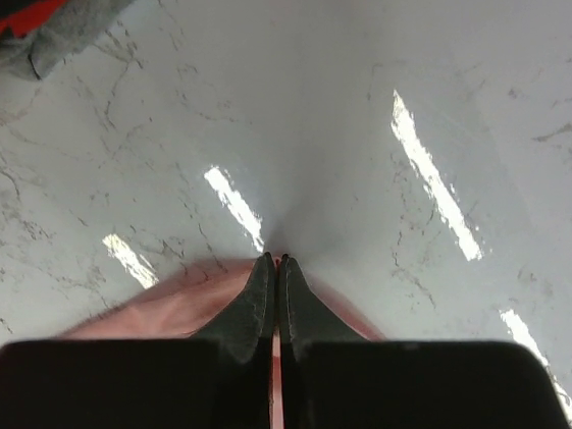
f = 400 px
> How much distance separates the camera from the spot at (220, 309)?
~16.6 cm
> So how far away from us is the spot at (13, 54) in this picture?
~12.0 cm
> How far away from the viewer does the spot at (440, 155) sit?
~13.0 cm
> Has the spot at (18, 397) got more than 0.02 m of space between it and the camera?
yes
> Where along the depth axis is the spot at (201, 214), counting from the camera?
~15.0 cm
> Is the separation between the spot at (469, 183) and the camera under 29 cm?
yes
